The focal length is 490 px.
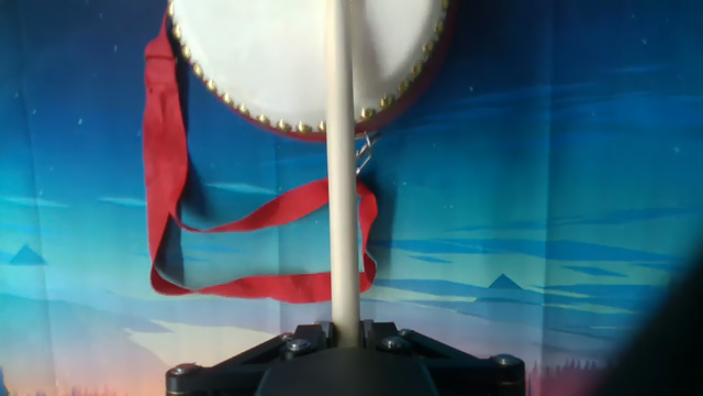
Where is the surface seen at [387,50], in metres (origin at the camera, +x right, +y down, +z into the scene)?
(0.018, -0.080, 0.276)

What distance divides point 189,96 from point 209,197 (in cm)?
8.4

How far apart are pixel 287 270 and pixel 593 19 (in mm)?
308

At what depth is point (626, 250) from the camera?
395 mm

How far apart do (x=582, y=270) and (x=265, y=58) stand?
29.6cm

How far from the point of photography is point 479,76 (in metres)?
0.382

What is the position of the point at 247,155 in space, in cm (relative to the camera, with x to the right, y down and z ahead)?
(-8.8, -3.1, 40.7)

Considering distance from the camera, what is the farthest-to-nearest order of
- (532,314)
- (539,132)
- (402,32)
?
(532,314), (539,132), (402,32)

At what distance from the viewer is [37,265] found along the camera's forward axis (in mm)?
439

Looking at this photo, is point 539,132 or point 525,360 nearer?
point 539,132

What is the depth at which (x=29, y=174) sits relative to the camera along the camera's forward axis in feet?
1.394

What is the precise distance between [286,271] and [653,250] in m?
0.295

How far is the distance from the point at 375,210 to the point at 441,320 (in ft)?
0.370

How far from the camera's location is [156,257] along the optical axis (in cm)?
42.7

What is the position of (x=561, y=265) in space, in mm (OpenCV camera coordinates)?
(166, 58, 401)

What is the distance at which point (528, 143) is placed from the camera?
1.269 feet

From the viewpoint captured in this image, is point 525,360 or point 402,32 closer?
point 402,32

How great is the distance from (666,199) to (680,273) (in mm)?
61

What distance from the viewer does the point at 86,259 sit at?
17.07 inches

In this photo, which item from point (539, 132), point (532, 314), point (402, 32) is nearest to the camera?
point (402, 32)

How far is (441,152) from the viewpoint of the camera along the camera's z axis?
394 mm

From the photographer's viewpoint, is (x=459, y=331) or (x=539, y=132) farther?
(x=459, y=331)

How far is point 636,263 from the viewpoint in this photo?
1.299 feet
